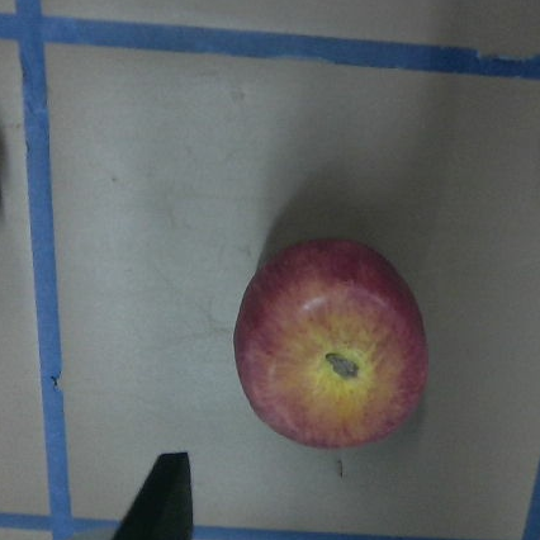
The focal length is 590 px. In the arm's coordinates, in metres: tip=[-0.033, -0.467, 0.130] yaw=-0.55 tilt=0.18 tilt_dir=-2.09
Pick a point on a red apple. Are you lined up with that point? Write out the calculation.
Red apple: pixel (330, 328)
Where the gripper would land: (355, 376)
Offset right in the image ≈ -0.008 m
Offset up in the image ≈ 0.019 m
Image right, in the arm's axes = (cos(yaw), sin(yaw)) = (cos(-0.55), sin(-0.55)) = (0.853, -0.523)
Image up, in the arm's axes = (-sin(yaw), cos(yaw)) = (0.523, 0.853)
Move = offset right × image right + offset up × image up = -0.008 × (0.853, -0.523) + 0.019 × (0.523, 0.853) = (0.003, 0.020) m
Goal = tip + move = (-0.033, -0.467) + (0.003, 0.020) = (-0.030, -0.447) m
Length of the move = √(0.003² + 0.020²) = 0.02022 m
Lined up (within 0.02 m)? 0.02022 ≥ 0.02, so no
